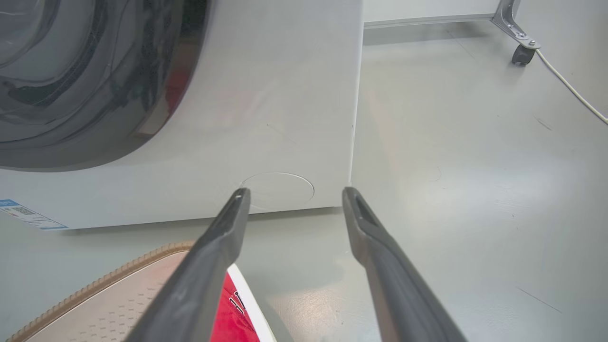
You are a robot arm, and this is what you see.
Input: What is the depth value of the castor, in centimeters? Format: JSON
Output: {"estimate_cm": 64.1}
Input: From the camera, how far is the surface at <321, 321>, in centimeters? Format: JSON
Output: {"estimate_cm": 34.1}
